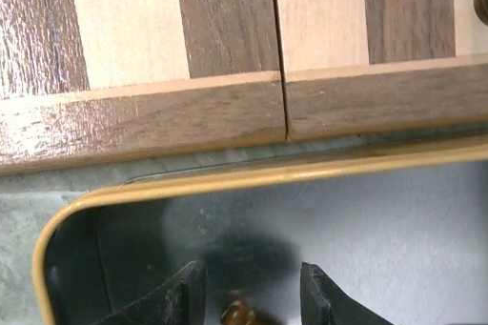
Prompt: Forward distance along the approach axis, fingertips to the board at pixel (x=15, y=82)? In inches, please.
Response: 1.1 in.

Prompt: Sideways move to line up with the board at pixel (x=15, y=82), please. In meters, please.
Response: 0.069 m to the left.

